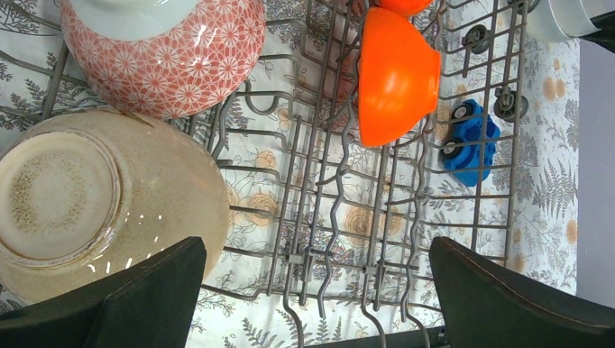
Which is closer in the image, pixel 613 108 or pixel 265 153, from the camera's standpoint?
pixel 265 153

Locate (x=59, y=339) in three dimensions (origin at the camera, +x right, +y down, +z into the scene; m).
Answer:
(-0.043, 0.029, 0.067)

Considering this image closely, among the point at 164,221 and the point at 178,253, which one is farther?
the point at 164,221

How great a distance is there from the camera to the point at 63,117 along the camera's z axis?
18.1 centimetres

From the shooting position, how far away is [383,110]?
11.29 inches

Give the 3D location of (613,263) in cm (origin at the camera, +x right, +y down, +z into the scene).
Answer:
(53.7, 15.7, 64.3)

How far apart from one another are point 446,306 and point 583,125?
75.5 centimetres

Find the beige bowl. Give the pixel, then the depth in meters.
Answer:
[94, 204], 0.165 meters

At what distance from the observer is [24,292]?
168 mm

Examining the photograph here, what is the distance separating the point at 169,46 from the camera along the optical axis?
198mm

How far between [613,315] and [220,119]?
26.2 cm

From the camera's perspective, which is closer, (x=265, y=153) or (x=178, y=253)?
(x=178, y=253)

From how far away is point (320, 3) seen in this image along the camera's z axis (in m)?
0.361

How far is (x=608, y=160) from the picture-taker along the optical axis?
665 millimetres

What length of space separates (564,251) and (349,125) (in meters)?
0.512

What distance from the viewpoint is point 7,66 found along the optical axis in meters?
0.233

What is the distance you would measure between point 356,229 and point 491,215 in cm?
23.1

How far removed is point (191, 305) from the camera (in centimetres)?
13.3
